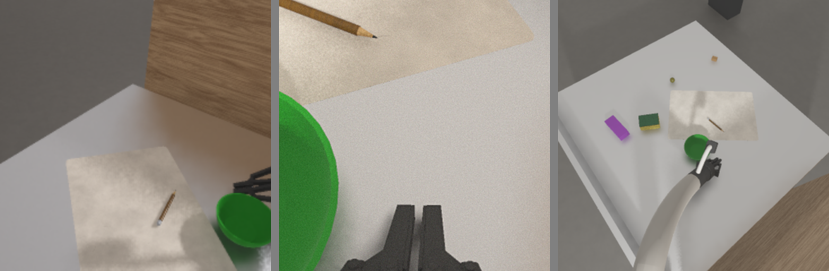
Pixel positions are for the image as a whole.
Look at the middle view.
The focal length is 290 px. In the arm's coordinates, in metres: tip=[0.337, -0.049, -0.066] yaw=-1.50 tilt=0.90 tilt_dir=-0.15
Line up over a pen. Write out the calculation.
Pen: pixel (307, 11)
Spot straight below the gripper: (415, 215)
Error right in the picture ≈ -0.090 m
Error up in the picture ≈ 0.138 m
Picture right, in the arm's axes = (cos(yaw), sin(yaw)) = (cos(-1.50), sin(-1.50)) = (0.071, -0.997)
Picture up, in the arm's axes = (-sin(yaw), cos(yaw)) = (0.997, 0.071)
Move = error right * picture right + error up * picture up = -0.090 * (0.071, -0.997) + 0.138 * (0.997, 0.071) = (0.131, 0.100) m
Goal = tip + move = (0.337, -0.049) + (0.131, 0.100) = (0.468, 0.051) m
Distance to move = sqrt(0.131^2 + 0.100^2) = 0.165 m
Lined up before moving (within 0.02 m)? 0.165 >= 0.02, so no
